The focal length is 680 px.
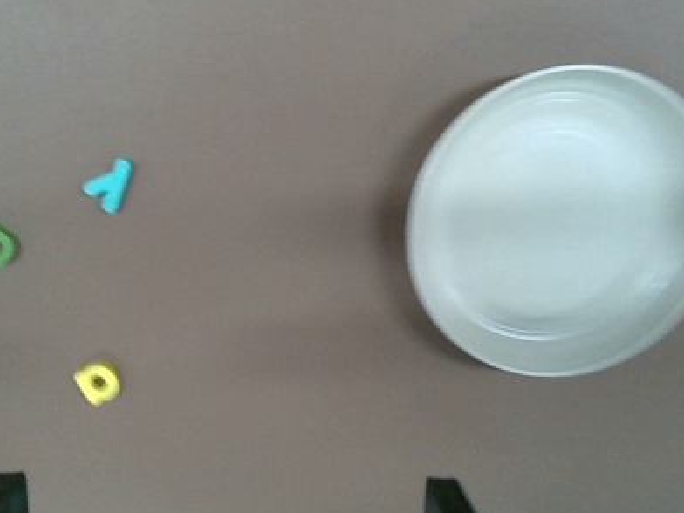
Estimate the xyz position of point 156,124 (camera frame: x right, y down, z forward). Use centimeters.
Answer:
(-11.6, -8.2, 41.1)

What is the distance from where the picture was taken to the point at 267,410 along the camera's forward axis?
0.468 m

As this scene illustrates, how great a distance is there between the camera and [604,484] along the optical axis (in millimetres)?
512

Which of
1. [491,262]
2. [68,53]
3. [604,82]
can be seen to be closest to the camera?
[68,53]

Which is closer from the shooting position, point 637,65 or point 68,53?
point 68,53

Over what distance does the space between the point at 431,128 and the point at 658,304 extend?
0.191 m

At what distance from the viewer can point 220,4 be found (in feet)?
1.305

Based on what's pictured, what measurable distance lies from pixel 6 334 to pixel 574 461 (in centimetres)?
41.0

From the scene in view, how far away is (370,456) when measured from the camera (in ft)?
1.595

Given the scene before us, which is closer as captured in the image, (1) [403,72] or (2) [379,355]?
(1) [403,72]

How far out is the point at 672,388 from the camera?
49.8 centimetres

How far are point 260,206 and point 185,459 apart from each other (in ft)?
0.622

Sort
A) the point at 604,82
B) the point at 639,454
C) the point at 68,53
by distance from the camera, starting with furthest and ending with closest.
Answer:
the point at 639,454
the point at 604,82
the point at 68,53

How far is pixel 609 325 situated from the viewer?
0.470 meters

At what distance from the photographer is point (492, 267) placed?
45.5cm

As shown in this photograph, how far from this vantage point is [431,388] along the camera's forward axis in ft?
1.566

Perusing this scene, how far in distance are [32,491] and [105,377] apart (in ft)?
0.358

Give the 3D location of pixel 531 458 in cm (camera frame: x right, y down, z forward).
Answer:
(13.5, 14.5, 50.0)

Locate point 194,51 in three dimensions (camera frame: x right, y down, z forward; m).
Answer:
(-0.090, -0.125, 0.403)

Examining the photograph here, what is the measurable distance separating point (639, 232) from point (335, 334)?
21.0 centimetres

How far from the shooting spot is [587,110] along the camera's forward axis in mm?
434

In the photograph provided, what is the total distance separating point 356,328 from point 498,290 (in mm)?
97

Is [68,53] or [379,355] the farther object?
[379,355]
